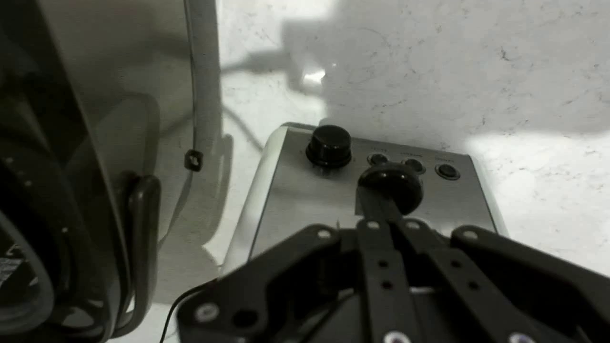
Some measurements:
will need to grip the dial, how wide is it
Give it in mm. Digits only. 28
